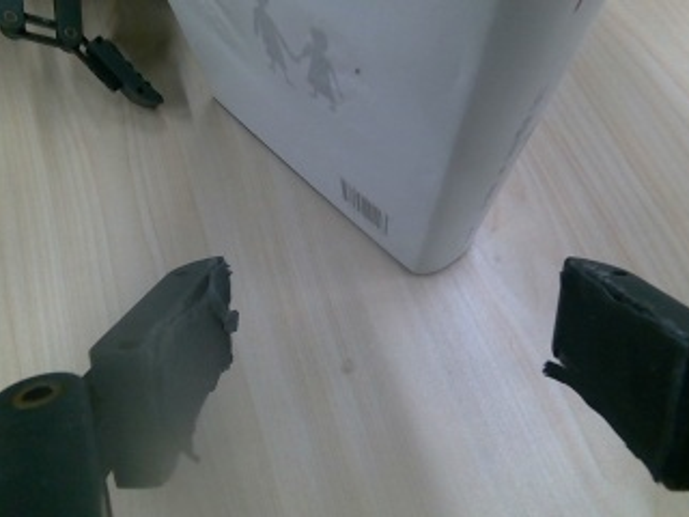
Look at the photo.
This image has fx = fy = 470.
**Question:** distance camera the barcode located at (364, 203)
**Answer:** 19.6 cm.

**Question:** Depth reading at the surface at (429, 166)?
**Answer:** 14.4 cm.

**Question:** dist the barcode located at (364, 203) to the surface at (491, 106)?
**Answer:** 8.5 cm.

